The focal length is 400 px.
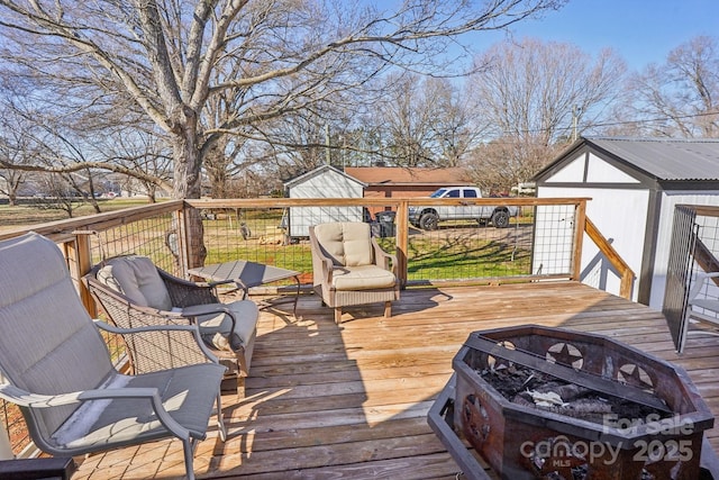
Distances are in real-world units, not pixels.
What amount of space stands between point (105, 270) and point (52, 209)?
24.4 feet

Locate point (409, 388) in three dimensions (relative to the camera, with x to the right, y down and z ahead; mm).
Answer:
(305, 904, 2441)

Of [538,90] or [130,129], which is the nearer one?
[130,129]

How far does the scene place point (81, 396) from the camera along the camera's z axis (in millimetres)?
1269

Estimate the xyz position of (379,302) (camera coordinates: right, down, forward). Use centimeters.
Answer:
(19, 61, 387)

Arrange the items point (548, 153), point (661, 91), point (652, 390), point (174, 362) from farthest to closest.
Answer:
point (661, 91) > point (548, 153) > point (174, 362) > point (652, 390)

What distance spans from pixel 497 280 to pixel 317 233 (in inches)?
89.4

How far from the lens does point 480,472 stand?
145 cm

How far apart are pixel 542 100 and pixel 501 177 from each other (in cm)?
476

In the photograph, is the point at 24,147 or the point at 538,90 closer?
the point at 24,147

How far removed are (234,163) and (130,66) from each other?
456cm

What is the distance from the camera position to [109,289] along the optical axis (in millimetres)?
2068

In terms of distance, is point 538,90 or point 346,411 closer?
point 346,411

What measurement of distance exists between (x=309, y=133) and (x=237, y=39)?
207 centimetres

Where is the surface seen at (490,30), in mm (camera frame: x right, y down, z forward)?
(1894, -3023, 5797)

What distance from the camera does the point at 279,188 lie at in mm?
14117

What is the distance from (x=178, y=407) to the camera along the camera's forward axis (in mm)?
1530

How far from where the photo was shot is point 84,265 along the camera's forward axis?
2264 millimetres

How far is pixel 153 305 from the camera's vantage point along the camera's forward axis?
255 cm

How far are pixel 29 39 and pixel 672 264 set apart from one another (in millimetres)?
8026

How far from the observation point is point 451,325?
350cm

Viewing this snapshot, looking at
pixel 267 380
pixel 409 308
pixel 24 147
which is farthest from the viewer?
pixel 24 147

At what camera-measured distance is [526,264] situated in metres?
9.84
